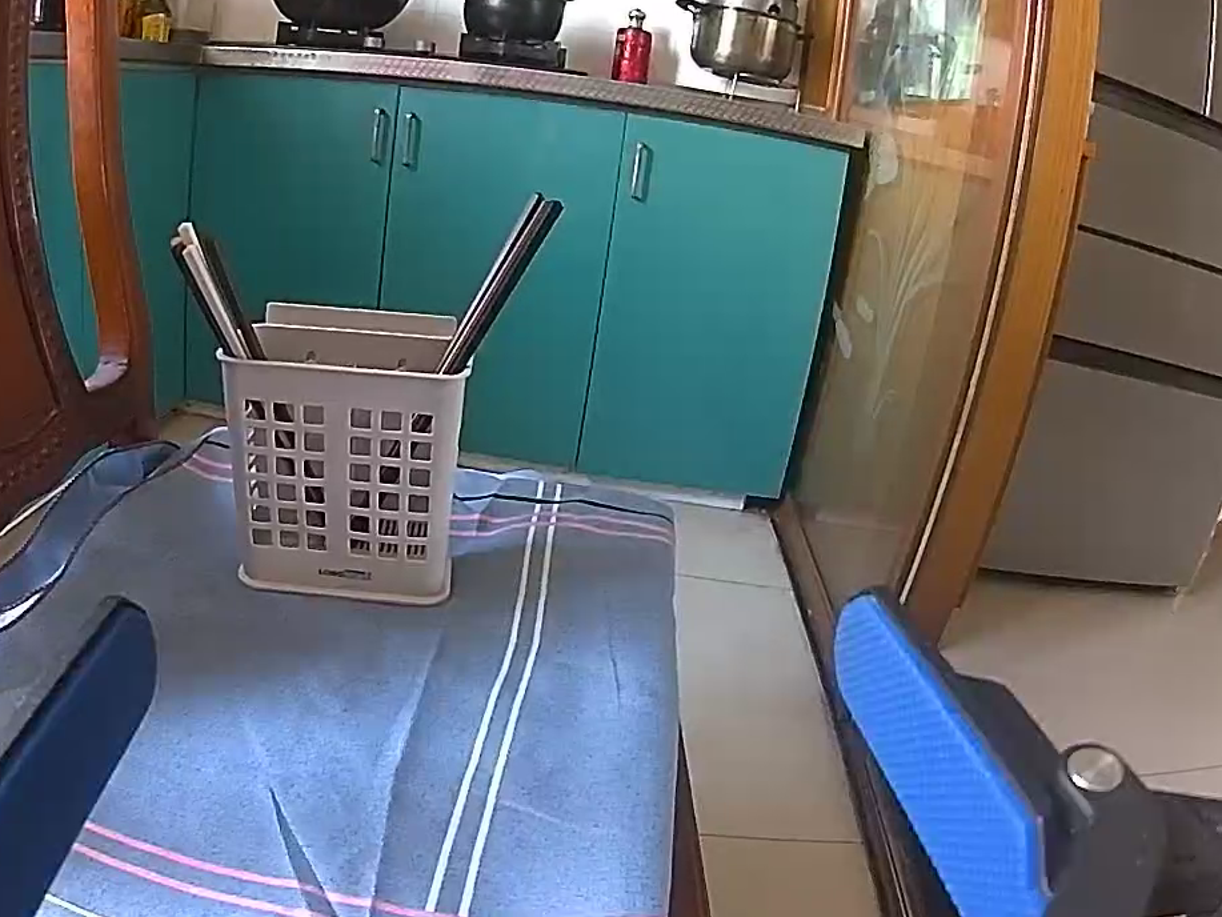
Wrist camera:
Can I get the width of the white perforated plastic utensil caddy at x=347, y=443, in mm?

roughly 134 mm

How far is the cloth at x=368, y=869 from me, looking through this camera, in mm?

Depth: 298 mm.

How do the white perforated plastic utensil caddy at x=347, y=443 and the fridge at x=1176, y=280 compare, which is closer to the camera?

The white perforated plastic utensil caddy is nearer the lens.

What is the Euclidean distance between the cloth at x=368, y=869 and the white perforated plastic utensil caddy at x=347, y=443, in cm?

It comes to 24.3 cm.

